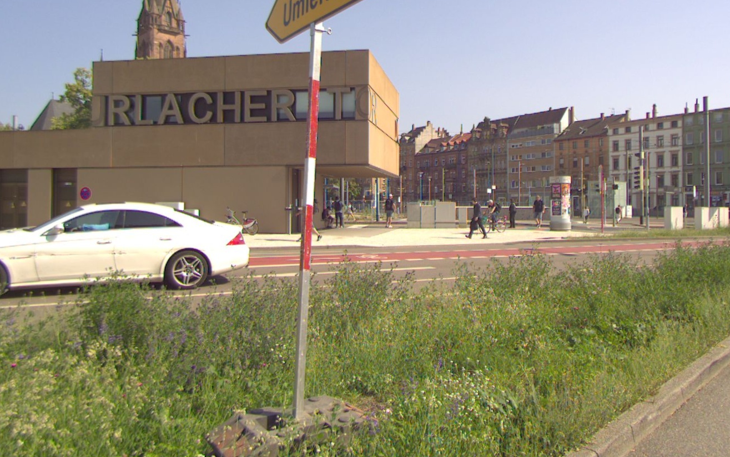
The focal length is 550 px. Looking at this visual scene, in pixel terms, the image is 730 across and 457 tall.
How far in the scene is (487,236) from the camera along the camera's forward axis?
22529 millimetres

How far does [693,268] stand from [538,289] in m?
2.41

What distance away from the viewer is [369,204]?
61.7m

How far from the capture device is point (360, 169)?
28608 millimetres

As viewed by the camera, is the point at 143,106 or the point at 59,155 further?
the point at 143,106

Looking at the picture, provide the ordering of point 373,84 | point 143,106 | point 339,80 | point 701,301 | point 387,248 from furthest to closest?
point 143,106 > point 373,84 > point 339,80 > point 387,248 > point 701,301

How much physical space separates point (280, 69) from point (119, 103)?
7757 mm

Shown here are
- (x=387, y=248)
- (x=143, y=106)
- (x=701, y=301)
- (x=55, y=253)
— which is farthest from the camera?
(x=143, y=106)

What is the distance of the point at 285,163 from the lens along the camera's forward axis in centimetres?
2352

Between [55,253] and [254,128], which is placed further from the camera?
[254,128]

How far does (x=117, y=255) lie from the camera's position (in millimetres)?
8932

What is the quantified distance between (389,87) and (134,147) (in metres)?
12.9

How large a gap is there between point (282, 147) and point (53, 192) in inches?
445

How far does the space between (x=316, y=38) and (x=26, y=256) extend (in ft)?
24.9

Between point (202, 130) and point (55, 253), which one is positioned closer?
point (55, 253)

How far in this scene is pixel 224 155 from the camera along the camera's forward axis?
78.9 ft

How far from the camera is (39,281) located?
852cm

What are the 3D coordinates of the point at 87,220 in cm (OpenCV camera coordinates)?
(-436, -13, 885)

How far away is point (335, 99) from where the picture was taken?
22.9 metres

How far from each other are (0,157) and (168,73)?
360 inches

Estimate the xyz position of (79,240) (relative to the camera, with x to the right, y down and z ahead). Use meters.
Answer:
(-4.39, 0.17, 8.67)

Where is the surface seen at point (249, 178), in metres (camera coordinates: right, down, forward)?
(-4.98, -2.09, 23.81)

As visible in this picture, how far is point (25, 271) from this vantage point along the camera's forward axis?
332 inches
